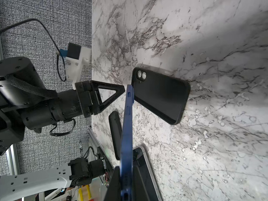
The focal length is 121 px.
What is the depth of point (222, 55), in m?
0.15
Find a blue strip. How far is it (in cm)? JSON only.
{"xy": [127, 142], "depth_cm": 8.1}
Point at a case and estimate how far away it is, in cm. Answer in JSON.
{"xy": [161, 95], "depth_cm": 23.6}
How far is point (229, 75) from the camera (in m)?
0.14
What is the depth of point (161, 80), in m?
0.23
